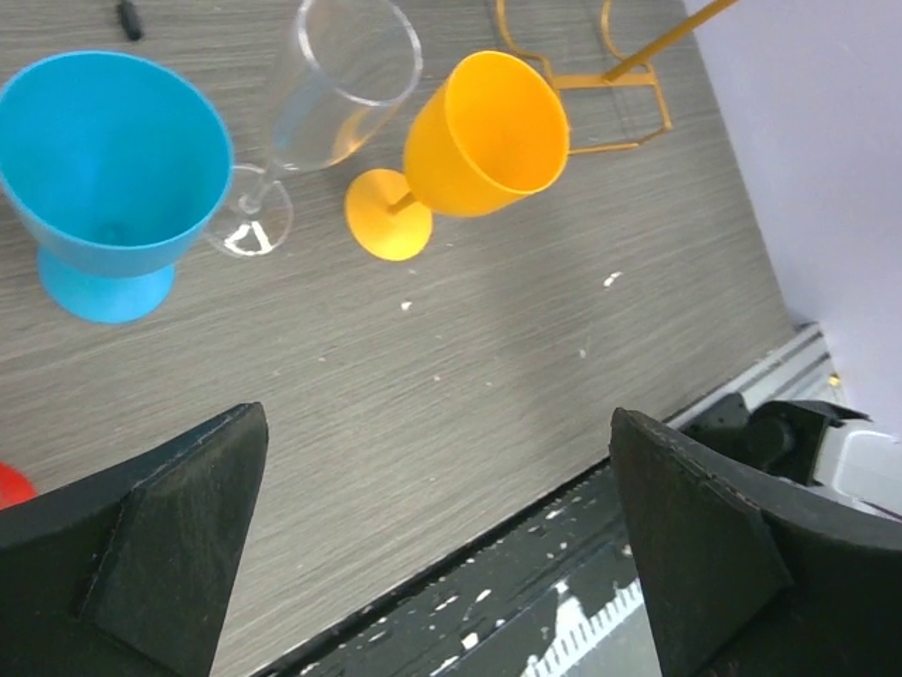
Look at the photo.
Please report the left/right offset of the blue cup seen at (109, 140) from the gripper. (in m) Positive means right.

-0.157

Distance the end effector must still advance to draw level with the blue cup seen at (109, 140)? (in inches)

6.9

